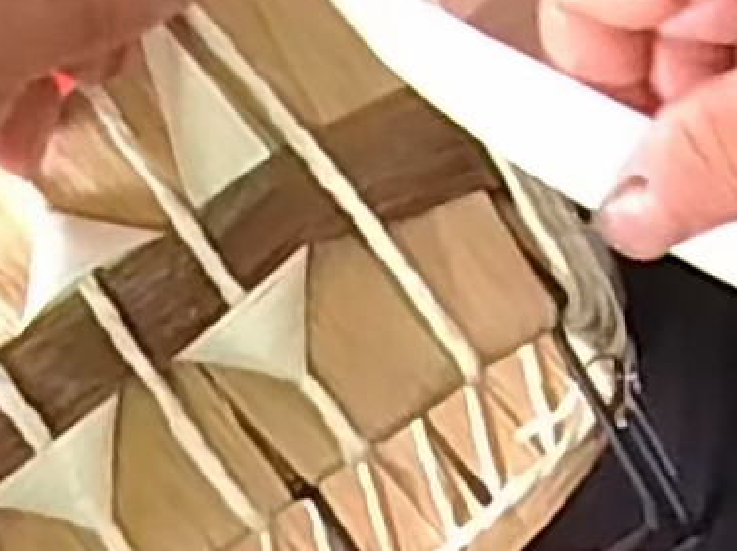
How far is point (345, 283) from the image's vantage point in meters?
0.300

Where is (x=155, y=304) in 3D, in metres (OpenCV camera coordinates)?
(-0.044, 0.006, 0.306)

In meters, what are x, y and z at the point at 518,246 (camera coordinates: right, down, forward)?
(0.031, -0.006, 0.300)

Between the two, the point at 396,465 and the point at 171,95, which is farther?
the point at 396,465

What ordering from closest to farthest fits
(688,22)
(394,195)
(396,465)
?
(688,22) → (394,195) → (396,465)

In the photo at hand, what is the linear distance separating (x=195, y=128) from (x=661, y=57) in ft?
0.316

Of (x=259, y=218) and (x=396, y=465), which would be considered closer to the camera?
(x=259, y=218)

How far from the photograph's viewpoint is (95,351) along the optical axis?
0.305 metres

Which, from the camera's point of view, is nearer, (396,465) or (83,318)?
(83,318)

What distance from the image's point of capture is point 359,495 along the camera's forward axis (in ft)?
1.647

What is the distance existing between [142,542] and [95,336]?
4.4cm

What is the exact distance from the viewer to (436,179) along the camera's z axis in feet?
0.979

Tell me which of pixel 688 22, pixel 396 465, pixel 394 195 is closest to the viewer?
pixel 688 22

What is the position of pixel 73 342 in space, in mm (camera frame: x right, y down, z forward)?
(-61, 14, 305)

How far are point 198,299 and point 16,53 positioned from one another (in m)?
0.078

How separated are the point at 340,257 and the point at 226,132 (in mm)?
35

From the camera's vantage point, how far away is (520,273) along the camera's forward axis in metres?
0.297

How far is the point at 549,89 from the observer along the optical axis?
0.890 ft

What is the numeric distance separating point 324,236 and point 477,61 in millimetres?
49

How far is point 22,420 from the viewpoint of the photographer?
30.5cm

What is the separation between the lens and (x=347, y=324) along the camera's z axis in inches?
11.79

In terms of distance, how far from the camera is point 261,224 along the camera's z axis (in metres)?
0.301

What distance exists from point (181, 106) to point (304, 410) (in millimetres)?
67
